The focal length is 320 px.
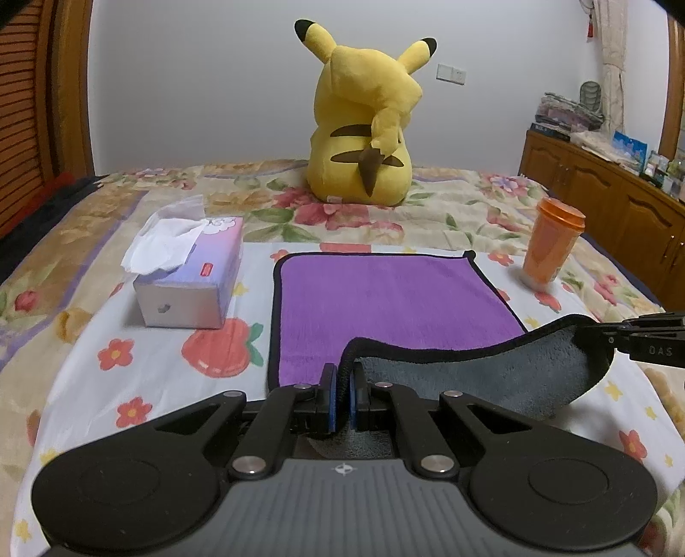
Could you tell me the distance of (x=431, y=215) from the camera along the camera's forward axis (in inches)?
26.07

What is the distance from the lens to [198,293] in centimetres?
27.7

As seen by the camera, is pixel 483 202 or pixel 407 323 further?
pixel 483 202

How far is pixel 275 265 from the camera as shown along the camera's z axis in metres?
0.41

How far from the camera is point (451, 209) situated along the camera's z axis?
0.72 m

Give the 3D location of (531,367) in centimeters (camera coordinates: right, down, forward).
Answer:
(14.8, 5.6, 22.0)

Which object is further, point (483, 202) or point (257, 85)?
point (257, 85)

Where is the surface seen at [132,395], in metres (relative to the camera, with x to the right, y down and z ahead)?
(-0.185, 0.085, 0.221)

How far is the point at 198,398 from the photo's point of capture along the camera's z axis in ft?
0.77

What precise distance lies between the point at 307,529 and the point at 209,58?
1.76 metres

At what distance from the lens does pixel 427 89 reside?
1.41 m

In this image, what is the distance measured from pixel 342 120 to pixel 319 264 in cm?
38.0

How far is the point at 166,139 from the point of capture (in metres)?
1.34

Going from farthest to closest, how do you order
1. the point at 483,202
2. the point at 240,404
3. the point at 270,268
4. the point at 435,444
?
the point at 483,202 → the point at 270,268 → the point at 240,404 → the point at 435,444

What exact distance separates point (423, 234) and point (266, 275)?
13.00 inches

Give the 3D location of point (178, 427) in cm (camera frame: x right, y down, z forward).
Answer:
(-4.5, 3.5, 7.3)

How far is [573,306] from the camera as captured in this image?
1.368ft

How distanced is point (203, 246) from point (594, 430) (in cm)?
45.6

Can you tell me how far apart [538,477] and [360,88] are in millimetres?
645

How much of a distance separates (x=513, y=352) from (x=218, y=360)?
0.26 m

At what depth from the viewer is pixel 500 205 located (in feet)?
2.69

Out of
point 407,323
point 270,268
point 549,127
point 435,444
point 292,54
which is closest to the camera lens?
point 435,444
